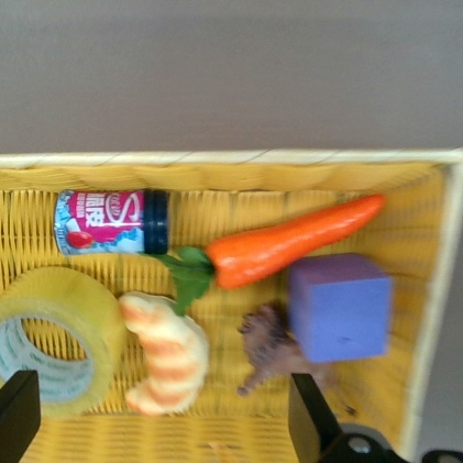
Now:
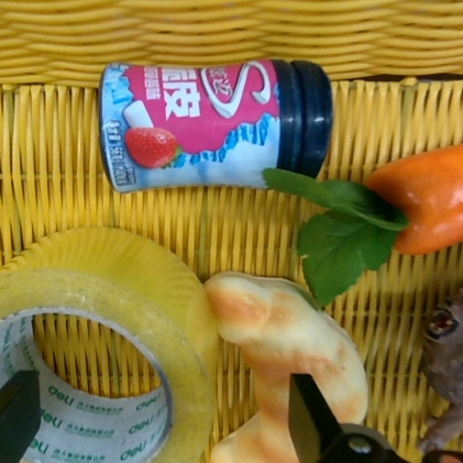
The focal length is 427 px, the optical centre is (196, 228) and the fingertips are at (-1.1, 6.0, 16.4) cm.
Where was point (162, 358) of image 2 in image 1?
[86, 342]
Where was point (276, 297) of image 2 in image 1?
[155, 308]
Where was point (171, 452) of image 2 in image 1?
[92, 388]
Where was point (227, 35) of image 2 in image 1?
[121, 179]
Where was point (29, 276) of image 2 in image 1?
[18, 300]
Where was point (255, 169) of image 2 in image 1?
[132, 250]
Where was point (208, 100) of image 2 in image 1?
[107, 218]
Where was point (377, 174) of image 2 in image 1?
[209, 245]
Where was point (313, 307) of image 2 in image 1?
[176, 314]
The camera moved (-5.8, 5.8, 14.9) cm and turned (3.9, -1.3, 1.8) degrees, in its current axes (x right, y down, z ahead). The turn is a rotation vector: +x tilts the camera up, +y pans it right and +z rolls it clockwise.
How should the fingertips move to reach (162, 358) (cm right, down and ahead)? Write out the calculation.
In image 1: (86, 342)
Lens distortion: small
With the camera's turn undone = (86, 342) rotated by (-3.9, 1.3, -1.8) degrees = (98, 376)
Parallax in x = 98 − 162 = -64 px
Pixels from centre = 98 − 196 = -98 px
Depth = (focal length × move right − pixels from centre × move ahead) / parallax = (427 × (-5.8) − (-98) × 14.9) / (-64) = (-2476.6 − (-1460.2)) / (-64) = -1016.4 / (-64) = 15.9 cm
Right of the camera = (x − centre x) × depth / focal length = (162 − 196) × 15.9 / 427 = -1.3 cm
Down from the camera = (y − centre y) × depth / focal length = (358 − 228) × 15.9 / 427 = 4.8 cm
From the fingertips = (right, down, depth) − fingertips = (-1.3, 4.8, 15.9) − (-1.1, 6.0, 16.4) = (-0.2, -1.2, -0.5) cm
Between the fingers? maybe
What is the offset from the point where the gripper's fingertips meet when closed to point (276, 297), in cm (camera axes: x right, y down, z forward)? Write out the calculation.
In image 1: (155, 308)
Lens distortion: small
With the camera's turn undone = (155, 308) rotated by (-3.9, 1.3, -1.8) degrees = (167, 339)
Parallax in x = 167 − 276 = -109 px
Pixels from centre = 167 − 196 = -29 px
Depth = (focal length × move right − pixels from centre × move ahead) / parallax = (427 × (-5.8) − (-29) × 14.9) / (-109) = (-2476.6 − (-432.1)) / (-109) = -2044.5 / (-109) = 18.8 cm
Right of the camera = (x − centre x) × depth / focal length = (276 − 196) × 18.8 / 427 = 3.5 cm
Down from the camera = (y − centre y) × depth / focal length = (297 − 228) × 18.8 / 427 = 3.0 cm
From the fingertips = (right, down, depth) − fingertips = (3.5, 3.0, 18.8) − (-1.1, 6.0, 16.4) = (4.6, -3.0, 2.4) cm
Between the fingers? no
